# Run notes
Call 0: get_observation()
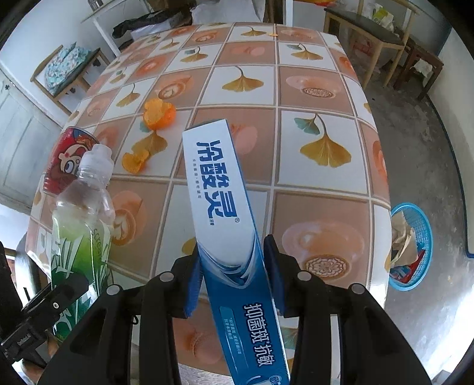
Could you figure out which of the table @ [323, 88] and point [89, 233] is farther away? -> The table @ [323, 88]
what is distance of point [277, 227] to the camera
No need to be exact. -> 15 cm
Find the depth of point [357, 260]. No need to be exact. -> 13 cm
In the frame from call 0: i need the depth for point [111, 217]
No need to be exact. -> 14 cm
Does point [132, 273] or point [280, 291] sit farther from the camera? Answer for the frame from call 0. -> Point [132, 273]
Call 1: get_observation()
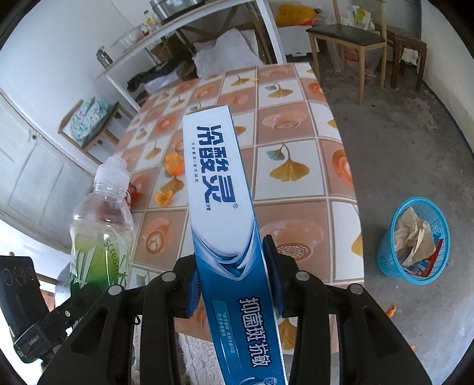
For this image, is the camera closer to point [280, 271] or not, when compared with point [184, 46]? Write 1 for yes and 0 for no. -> 1
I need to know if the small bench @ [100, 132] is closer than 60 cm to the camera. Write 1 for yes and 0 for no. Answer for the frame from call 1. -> 0
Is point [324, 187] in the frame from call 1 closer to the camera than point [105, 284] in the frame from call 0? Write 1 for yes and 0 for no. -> 0
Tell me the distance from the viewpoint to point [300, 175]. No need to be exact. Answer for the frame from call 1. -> 23 cm
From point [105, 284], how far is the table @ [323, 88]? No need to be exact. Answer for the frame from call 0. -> 35 cm
